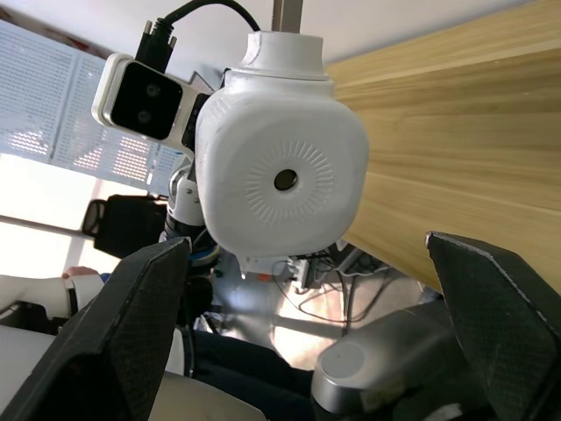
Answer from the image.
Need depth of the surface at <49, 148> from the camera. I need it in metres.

1.148

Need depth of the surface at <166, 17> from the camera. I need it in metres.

0.218

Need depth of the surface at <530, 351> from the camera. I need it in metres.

0.062

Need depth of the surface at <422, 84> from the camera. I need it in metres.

0.419

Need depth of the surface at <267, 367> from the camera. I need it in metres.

0.911

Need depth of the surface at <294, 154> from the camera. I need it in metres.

0.108

